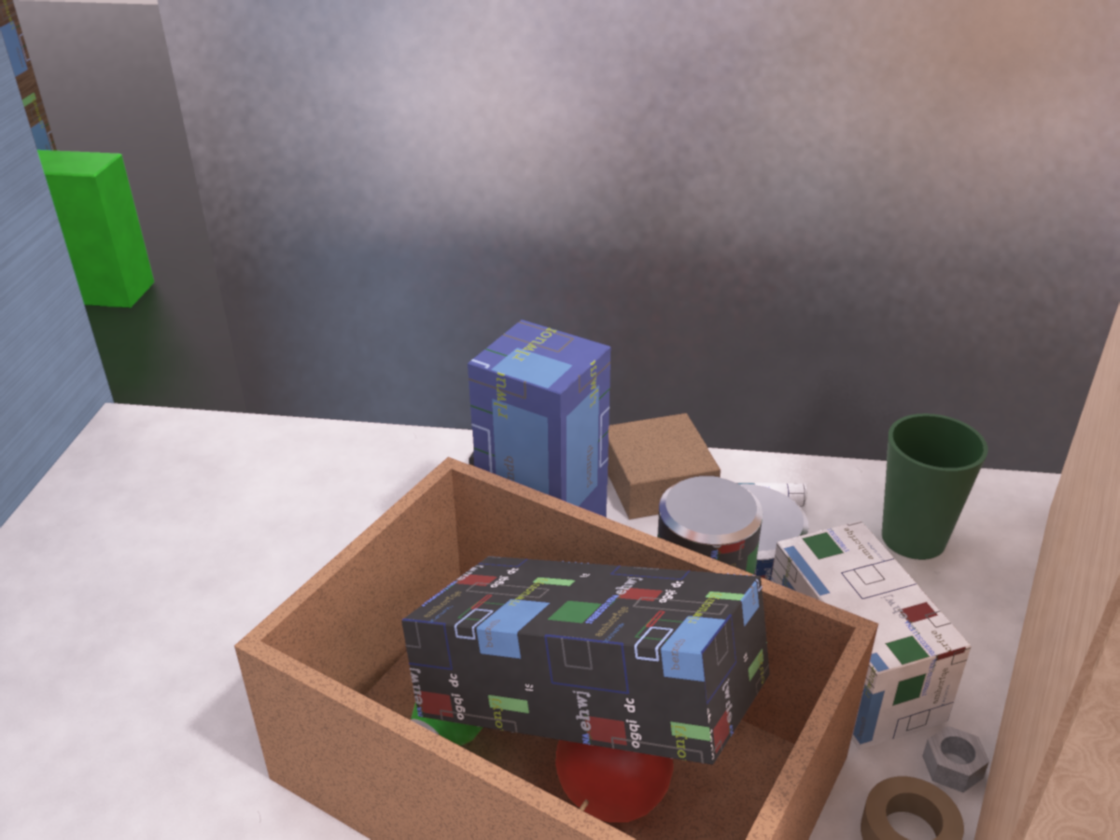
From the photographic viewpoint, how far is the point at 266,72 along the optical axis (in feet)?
3.628

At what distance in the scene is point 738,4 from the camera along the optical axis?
100.5 cm

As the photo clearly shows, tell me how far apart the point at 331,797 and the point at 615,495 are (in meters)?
0.351

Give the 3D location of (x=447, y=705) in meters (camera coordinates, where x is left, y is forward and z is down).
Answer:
(0.063, 0.599, 0.159)

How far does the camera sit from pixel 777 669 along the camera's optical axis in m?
0.652

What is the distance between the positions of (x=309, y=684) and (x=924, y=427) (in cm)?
49.6

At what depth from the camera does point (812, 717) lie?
0.551 meters

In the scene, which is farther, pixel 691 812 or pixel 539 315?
pixel 539 315

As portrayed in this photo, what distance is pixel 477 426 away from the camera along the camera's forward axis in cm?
70.8

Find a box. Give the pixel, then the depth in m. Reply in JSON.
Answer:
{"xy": [593, 654], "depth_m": 0.542}

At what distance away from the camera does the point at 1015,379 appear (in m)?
1.197

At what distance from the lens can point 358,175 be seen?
1.159 metres

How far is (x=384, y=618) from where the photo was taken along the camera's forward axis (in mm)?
704

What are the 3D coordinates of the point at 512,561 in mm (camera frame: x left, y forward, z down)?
(29, 661, 87)

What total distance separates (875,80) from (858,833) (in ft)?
2.319

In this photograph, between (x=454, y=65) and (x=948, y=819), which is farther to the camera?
(x=454, y=65)

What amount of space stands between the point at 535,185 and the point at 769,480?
0.434 meters

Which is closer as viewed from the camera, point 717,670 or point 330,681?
point 717,670

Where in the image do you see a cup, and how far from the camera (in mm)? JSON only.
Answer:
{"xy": [927, 489], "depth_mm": 771}
